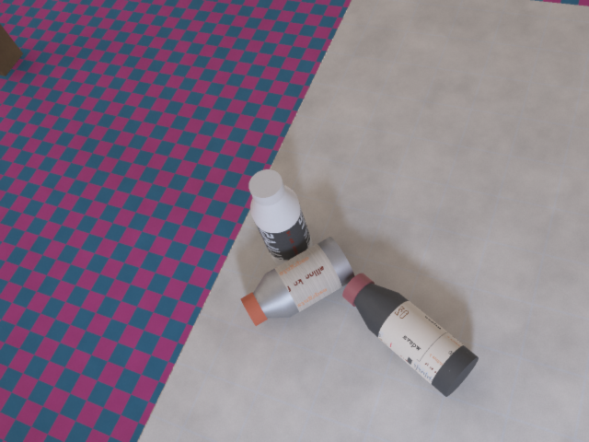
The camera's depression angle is 58 deg.
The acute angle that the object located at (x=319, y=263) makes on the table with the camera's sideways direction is 28 deg.
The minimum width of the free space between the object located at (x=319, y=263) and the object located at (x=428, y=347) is 0.4 cm.
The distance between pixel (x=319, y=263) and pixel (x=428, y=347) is 12.3 cm.
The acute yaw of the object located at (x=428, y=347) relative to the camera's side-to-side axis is 46 deg.
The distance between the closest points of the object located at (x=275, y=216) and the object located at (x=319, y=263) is 0.6 cm.
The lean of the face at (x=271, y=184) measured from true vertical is 90 deg.
